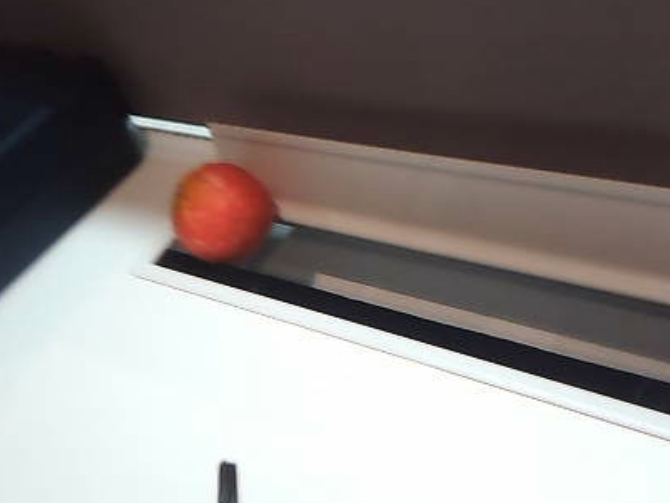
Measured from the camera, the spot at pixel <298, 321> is forty-nine centimetres away.
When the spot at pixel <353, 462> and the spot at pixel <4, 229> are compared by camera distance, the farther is the spot at pixel <4, 229>.
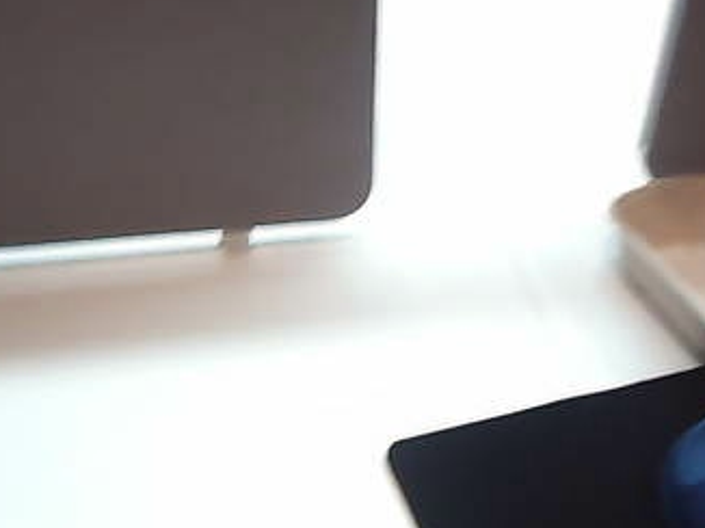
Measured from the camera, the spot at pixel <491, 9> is one hundred twelve centimetres away.
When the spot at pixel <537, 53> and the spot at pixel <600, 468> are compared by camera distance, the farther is the spot at pixel <537, 53>.
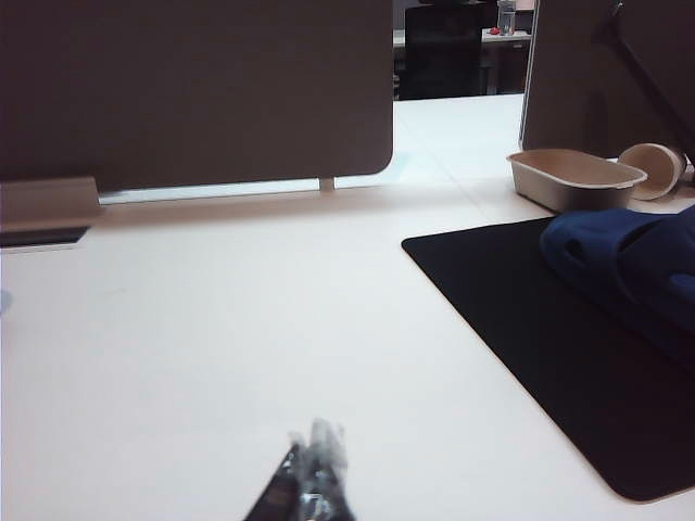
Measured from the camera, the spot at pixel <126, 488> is twenty-nine centimetres away.
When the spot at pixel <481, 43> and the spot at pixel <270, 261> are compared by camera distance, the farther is the spot at pixel <481, 43>.
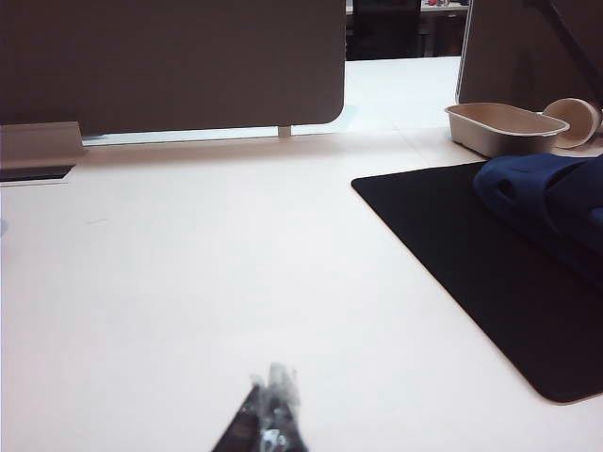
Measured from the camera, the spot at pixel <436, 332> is thirty-three centimetres away.
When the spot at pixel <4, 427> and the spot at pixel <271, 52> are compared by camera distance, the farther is the spot at pixel <271, 52>.
